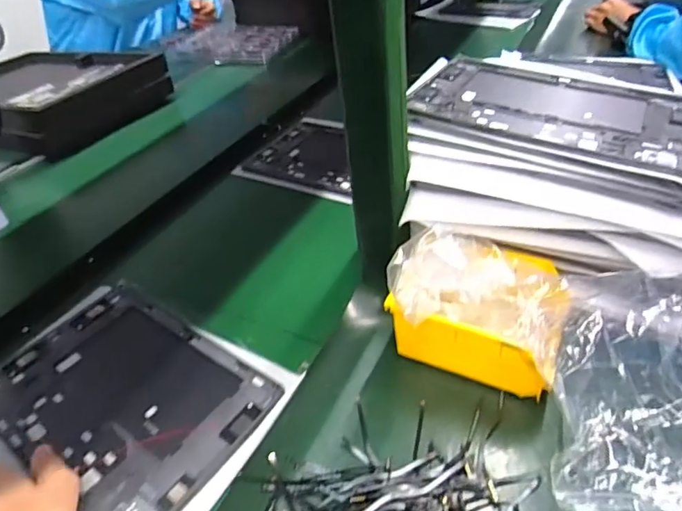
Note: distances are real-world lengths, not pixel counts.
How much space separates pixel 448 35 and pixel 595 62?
1.502 ft

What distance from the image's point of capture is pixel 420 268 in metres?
0.369

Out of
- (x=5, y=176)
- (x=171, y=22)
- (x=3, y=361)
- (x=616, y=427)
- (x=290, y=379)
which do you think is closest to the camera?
(x=616, y=427)

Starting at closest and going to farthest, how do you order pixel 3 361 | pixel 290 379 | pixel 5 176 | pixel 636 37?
pixel 290 379 < pixel 3 361 < pixel 5 176 < pixel 636 37

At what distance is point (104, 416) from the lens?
454 mm

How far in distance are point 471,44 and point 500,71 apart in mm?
714

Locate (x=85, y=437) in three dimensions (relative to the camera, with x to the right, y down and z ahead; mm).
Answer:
(-212, 151, 438)

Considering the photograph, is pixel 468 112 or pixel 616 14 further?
pixel 616 14

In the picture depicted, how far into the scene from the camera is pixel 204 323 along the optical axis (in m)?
0.520

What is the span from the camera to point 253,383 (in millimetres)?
455

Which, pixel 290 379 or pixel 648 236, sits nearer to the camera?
pixel 648 236

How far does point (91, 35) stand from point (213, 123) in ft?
1.993

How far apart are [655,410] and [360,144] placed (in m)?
0.314

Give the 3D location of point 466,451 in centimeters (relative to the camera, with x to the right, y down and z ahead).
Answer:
(9.7, 14.9, 38.7)

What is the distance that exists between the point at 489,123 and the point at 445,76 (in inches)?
4.40

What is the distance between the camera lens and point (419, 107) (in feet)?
1.552

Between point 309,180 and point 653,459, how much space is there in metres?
0.513

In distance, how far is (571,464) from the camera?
0.365 m

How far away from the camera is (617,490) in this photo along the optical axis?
346mm

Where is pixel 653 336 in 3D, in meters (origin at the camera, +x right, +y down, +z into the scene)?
(0.239, 0.061, 0.376)

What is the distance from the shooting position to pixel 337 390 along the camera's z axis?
17.21 inches

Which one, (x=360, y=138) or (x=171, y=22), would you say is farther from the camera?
(x=171, y=22)

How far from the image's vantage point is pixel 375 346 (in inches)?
18.27
